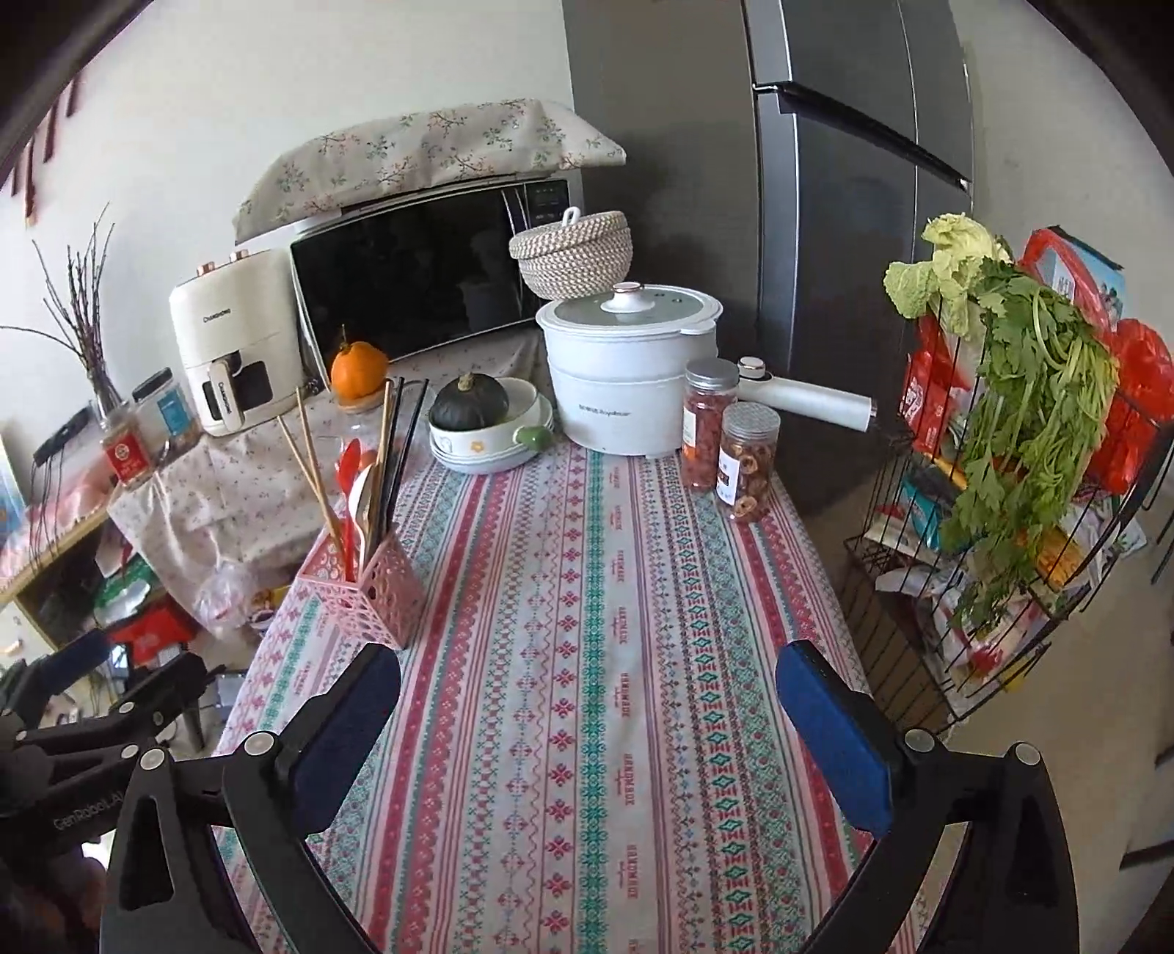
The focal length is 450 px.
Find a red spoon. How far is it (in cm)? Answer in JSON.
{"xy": [348, 461], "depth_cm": 33.3}
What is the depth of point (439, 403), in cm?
54.3
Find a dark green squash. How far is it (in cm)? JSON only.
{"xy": [475, 402], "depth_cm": 53.4}
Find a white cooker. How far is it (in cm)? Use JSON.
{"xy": [621, 346], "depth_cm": 45.8}
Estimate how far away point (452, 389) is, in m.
0.547
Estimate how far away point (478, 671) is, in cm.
36.1
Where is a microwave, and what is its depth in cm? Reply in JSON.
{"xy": [413, 273], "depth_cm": 57.0}
